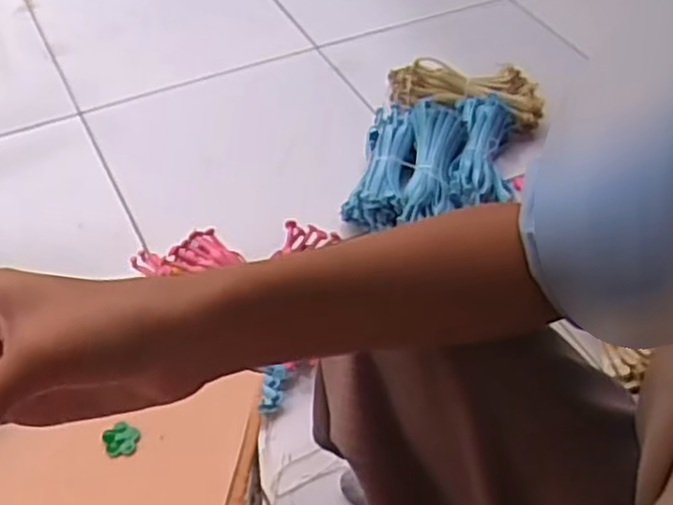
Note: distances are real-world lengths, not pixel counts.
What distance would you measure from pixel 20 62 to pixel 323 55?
0.548m

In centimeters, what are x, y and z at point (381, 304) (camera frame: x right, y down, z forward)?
(1.9, 2.3, 31.3)

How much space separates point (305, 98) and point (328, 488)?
0.650 m

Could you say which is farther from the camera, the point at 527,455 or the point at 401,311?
the point at 527,455

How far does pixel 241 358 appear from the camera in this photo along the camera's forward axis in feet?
0.953

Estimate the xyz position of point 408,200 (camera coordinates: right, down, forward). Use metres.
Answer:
(0.087, -0.063, 0.873)

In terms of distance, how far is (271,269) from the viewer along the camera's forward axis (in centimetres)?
29.0

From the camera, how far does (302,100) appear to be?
1140mm

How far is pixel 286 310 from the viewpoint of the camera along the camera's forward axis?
286 millimetres

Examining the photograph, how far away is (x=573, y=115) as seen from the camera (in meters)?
1.395

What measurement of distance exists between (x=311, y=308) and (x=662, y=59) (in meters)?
1.311

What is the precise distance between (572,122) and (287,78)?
603mm

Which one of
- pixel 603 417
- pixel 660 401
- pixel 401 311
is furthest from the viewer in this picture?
pixel 603 417

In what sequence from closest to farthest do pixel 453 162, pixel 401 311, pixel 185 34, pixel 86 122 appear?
pixel 401 311 < pixel 453 162 < pixel 86 122 < pixel 185 34

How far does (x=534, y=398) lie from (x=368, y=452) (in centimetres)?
9.8

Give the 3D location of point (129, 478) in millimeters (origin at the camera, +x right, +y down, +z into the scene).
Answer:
(-129, 140, 441)

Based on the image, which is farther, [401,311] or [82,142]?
[82,142]

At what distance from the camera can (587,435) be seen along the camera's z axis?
16.16 inches

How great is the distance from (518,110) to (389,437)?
690mm

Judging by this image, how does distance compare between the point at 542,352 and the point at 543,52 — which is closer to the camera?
the point at 542,352

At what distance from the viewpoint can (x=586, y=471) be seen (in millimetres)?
413

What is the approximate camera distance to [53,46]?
113.9 cm

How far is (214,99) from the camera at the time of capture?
110.3cm
